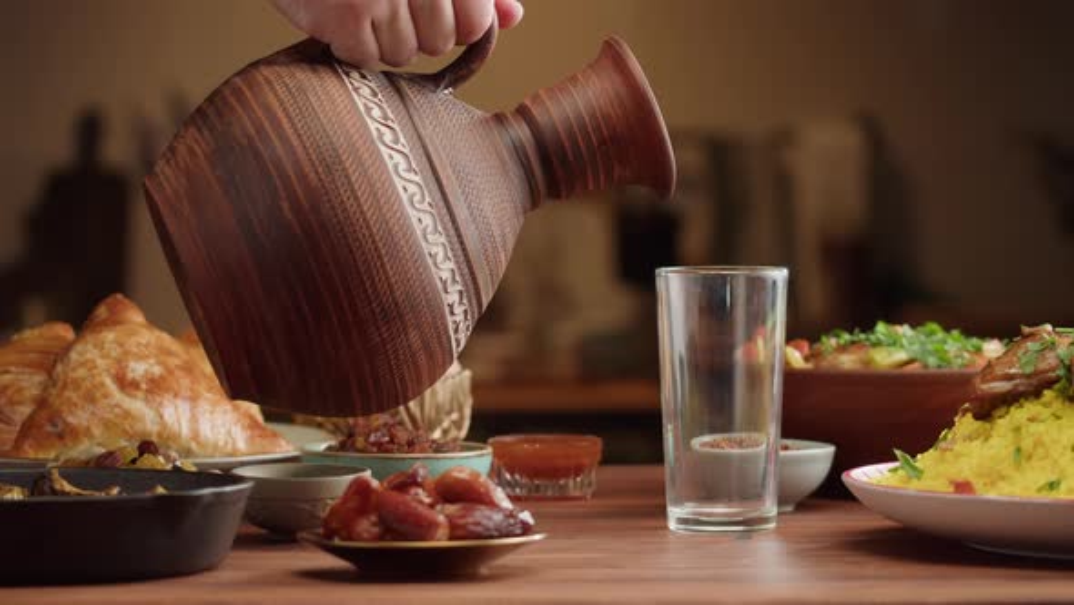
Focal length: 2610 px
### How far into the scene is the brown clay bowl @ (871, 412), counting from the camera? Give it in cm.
It's roughly 160.9 cm from the lens.

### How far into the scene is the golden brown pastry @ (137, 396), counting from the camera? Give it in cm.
It's roughly 158.0 cm from the lens.

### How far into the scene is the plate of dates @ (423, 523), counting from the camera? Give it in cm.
It's roughly 125.2 cm from the lens.

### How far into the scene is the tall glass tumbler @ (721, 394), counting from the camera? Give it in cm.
It's roughly 142.9 cm from the lens.

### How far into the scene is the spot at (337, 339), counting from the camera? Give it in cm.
It's roughly 127.2 cm from the lens.

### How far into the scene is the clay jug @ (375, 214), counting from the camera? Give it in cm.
It's roughly 125.7 cm from the lens.

